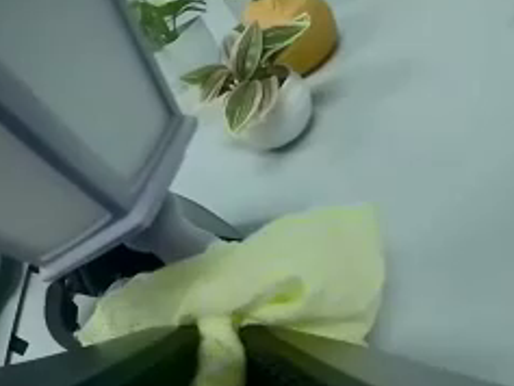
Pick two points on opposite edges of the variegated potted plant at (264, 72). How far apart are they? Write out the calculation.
True span ≈ 7.8 cm
Endpoints: (231, 35), (309, 122)
Span in the image = √((309 - 231)² + (122 - 35)²) = 117 px
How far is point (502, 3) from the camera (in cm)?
19.3
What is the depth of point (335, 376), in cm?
6.6
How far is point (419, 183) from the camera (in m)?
0.15
